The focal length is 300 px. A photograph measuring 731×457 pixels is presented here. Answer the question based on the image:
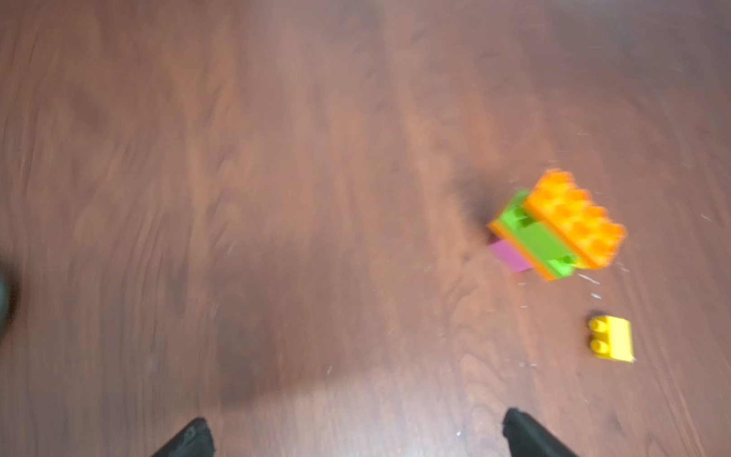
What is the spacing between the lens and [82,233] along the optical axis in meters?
0.215

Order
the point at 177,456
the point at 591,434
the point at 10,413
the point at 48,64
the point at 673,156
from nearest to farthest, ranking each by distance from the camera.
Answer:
the point at 177,456 → the point at 10,413 → the point at 591,434 → the point at 48,64 → the point at 673,156

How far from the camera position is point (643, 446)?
0.238 metres

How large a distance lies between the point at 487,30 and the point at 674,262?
0.305m

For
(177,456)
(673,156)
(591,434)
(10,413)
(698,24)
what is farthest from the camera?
(698,24)

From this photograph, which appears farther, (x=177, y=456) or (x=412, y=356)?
(x=412, y=356)

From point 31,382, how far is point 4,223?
104mm

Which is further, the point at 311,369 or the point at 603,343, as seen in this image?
the point at 603,343

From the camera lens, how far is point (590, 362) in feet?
0.833

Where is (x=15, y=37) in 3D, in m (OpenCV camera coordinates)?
(-0.284, -0.145, 0.256)

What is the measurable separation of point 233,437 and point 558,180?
0.283 meters

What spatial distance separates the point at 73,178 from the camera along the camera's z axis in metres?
0.227

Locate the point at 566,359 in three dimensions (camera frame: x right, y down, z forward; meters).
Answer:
(0.168, 0.103, 0.250)

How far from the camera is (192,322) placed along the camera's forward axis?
20.9cm

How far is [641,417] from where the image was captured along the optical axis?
24.6cm

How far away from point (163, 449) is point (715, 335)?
0.444 meters

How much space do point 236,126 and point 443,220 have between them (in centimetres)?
19.5

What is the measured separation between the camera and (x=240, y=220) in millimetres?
240

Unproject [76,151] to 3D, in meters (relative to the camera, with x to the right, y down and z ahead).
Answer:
(-0.219, -0.054, 0.234)

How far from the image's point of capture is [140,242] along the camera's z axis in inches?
8.67

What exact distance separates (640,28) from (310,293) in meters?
0.544

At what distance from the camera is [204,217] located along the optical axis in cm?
23.5

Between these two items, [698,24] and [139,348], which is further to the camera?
[698,24]
